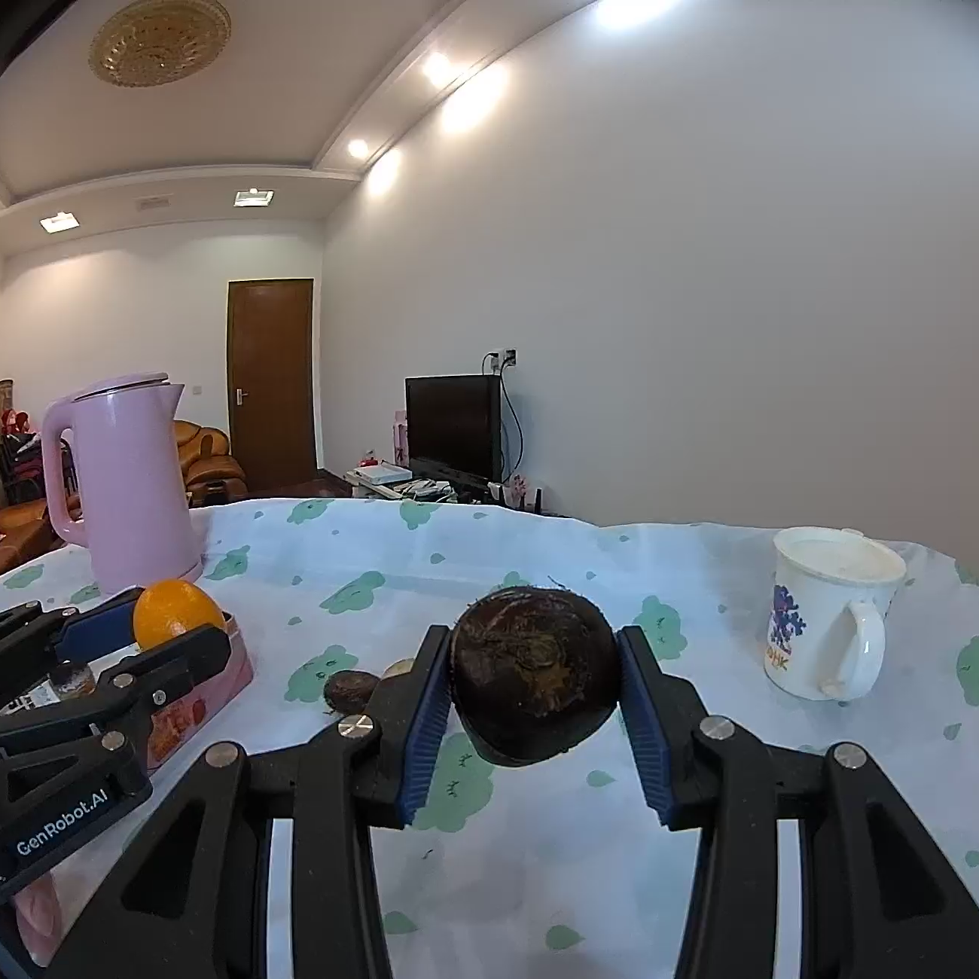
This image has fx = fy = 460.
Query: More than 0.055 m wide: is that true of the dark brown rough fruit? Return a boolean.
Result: false
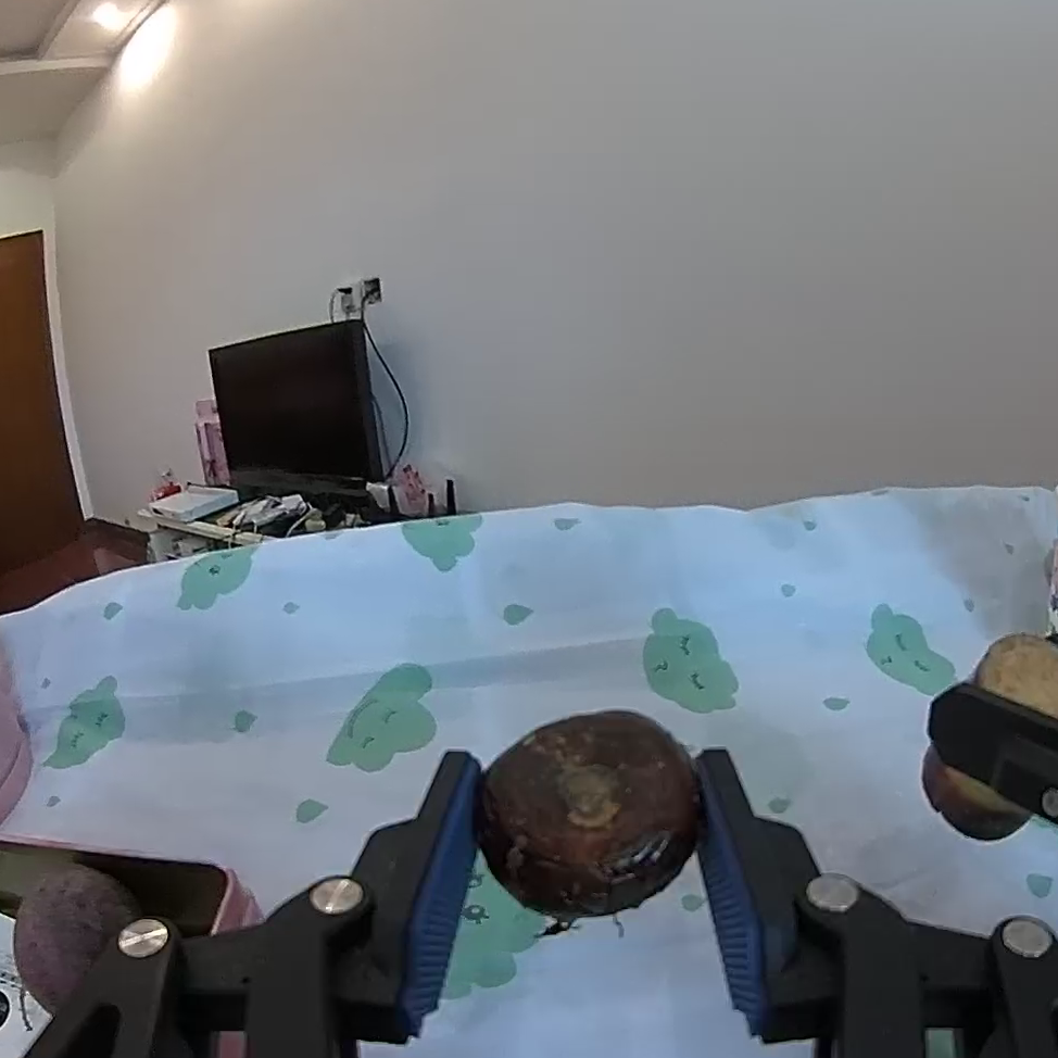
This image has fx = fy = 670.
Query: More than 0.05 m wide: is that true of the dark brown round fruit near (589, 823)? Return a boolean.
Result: false
